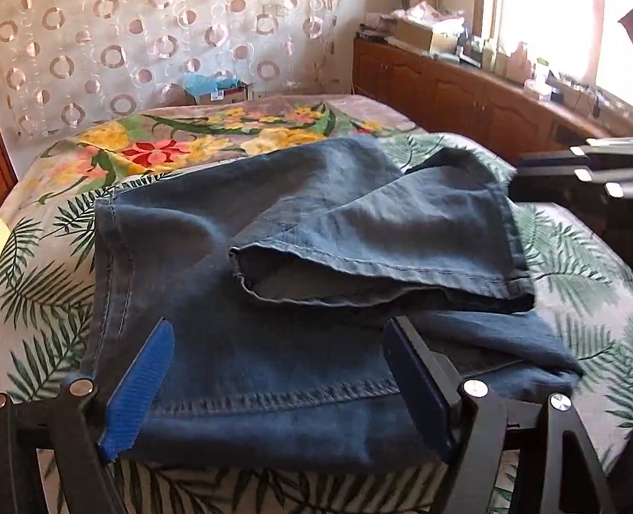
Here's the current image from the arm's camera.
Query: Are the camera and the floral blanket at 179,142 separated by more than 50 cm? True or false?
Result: True
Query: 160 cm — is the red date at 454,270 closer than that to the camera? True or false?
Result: I can't spot any red date.
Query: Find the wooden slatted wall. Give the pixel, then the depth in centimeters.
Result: The camera can't see the wooden slatted wall from here.
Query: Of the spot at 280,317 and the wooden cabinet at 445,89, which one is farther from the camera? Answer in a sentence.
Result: My answer is the wooden cabinet at 445,89.
